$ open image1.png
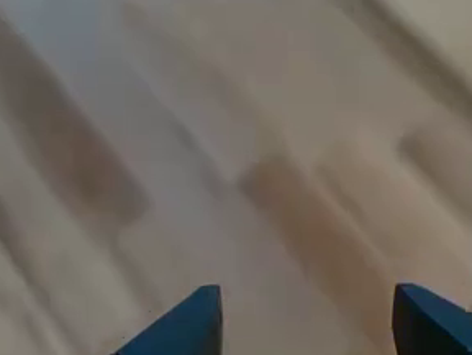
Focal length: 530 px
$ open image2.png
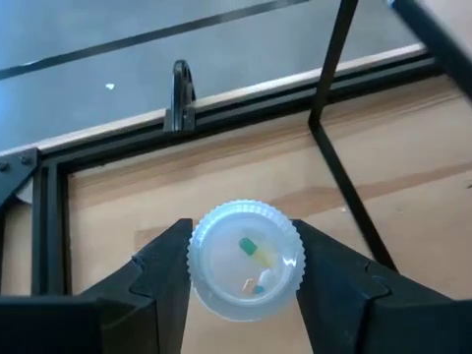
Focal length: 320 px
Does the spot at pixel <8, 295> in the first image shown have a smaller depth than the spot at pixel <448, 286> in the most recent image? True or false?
False.

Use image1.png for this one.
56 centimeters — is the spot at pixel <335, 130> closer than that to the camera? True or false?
True.

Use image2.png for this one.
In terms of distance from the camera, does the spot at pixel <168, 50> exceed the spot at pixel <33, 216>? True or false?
True.

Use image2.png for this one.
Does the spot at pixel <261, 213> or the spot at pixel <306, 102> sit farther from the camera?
The spot at pixel <306, 102>.

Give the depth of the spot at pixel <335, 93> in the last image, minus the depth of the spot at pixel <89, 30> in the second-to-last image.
-7.8 centimeters.

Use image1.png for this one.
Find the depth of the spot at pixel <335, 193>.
31.9 centimeters.

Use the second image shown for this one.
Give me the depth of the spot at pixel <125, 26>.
148.5 centimeters.

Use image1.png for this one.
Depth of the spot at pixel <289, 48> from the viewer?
35.7 centimeters.

